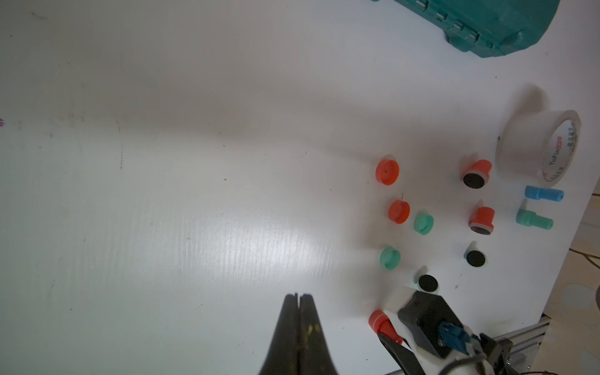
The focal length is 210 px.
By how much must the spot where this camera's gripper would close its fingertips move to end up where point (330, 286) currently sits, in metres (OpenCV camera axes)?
(0.036, 0.058, 0.149)

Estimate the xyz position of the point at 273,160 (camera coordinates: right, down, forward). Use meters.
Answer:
(-0.023, -0.022, 0.186)

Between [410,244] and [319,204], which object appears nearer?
[319,204]

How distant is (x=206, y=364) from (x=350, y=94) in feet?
0.933

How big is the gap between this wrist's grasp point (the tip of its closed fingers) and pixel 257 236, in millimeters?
109

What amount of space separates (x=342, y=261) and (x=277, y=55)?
20.5 centimetres

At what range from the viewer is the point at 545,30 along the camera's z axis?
19.8 cm

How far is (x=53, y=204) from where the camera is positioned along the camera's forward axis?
13.8 centimetres

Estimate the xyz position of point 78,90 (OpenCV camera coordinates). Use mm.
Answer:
(-138, -57, 131)

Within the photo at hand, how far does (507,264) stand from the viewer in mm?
397

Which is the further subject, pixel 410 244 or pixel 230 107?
pixel 410 244

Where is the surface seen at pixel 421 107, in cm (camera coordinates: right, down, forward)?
(13.7, -8.3, 23.5)

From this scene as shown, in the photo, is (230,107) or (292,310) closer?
(292,310)

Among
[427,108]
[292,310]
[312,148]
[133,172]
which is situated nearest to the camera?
[292,310]

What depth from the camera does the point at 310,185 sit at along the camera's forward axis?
205mm

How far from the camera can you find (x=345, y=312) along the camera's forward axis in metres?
0.264

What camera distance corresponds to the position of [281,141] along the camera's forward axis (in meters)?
0.185

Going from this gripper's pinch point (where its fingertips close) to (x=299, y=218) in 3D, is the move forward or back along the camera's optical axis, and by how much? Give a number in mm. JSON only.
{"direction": "forward", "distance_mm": 114}

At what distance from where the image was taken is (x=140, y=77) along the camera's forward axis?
140mm

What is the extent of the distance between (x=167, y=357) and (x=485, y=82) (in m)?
0.452

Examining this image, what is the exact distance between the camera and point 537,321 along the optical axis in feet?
1.734

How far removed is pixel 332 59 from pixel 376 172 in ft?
0.380

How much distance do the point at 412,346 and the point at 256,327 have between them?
0.495ft

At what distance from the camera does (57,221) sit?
0.141m

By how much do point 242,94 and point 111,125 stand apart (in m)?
0.090

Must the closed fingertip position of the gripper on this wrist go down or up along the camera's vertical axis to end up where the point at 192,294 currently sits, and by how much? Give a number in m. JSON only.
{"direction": "down", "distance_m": 0.039}

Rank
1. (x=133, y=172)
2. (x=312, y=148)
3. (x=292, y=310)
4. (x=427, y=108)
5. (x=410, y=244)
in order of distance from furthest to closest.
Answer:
1. (x=410, y=244)
2. (x=427, y=108)
3. (x=312, y=148)
4. (x=133, y=172)
5. (x=292, y=310)
